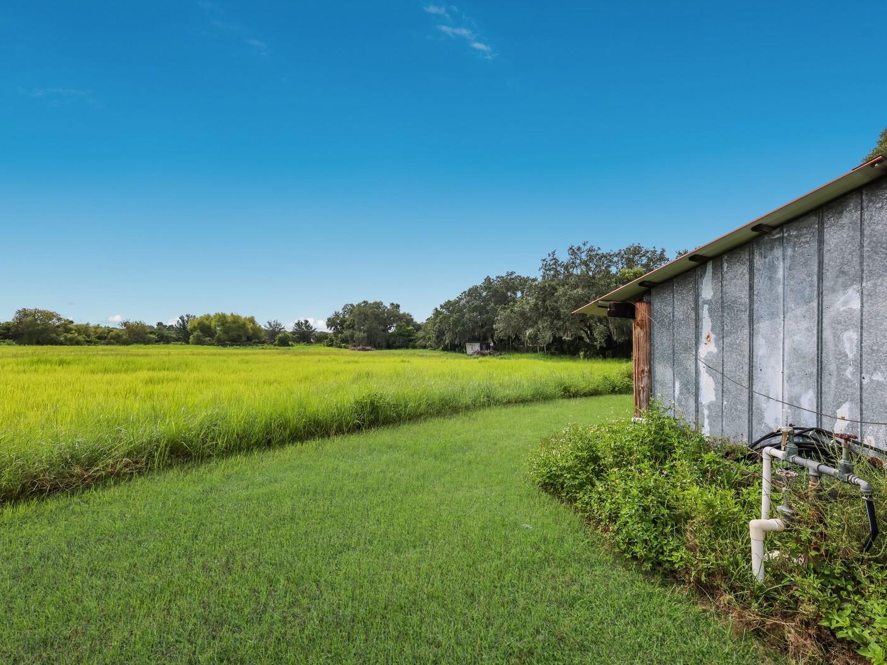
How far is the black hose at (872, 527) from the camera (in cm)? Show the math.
Edges: (870, 495), (868, 551)
Physical size ~ 27.0 cm
Size in pixels = sqrt((870 - 868)**2 + (551 - 495)**2) = 56 px
Focal length ~ 400 px
Distance from the camera = focal length * physical size / size in pixels = 400 * 27.0 / 56 = 192.9 cm
